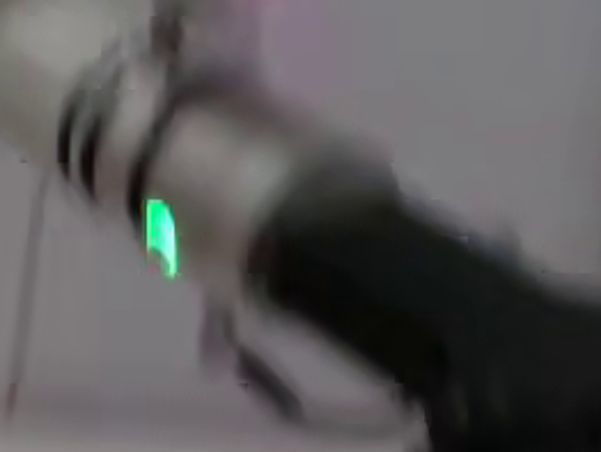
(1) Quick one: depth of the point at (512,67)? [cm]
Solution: 81 centimetres
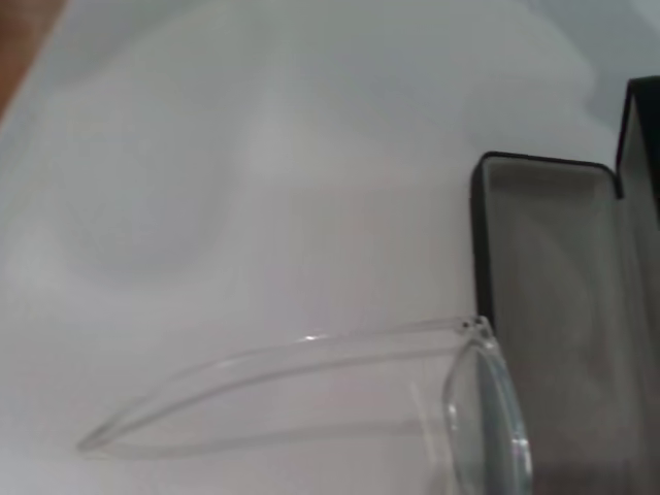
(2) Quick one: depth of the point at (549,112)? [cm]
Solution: 33 centimetres
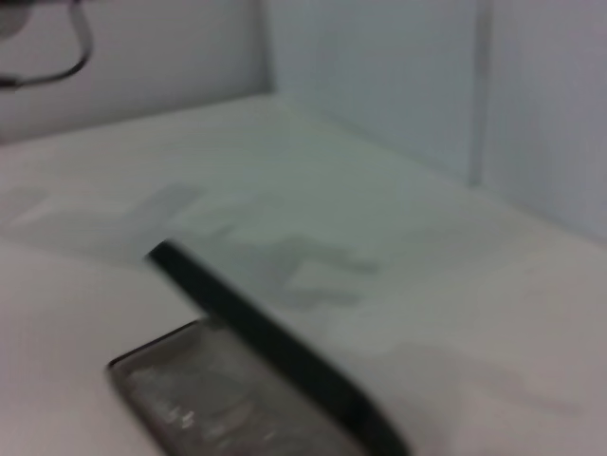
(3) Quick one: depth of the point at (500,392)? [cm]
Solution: 33 centimetres
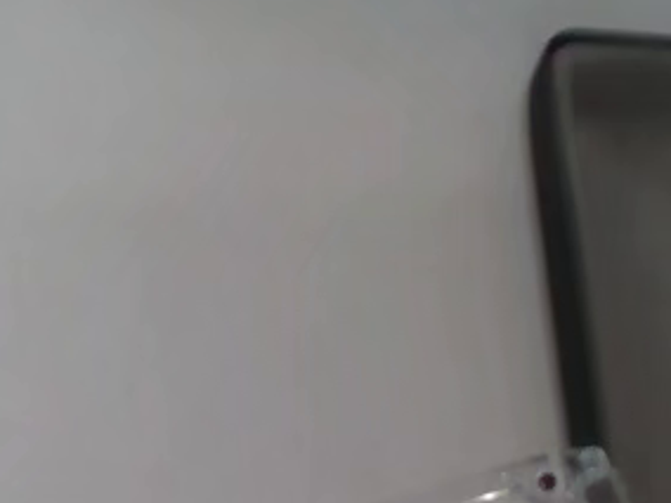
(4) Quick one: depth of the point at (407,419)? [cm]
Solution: 27 centimetres
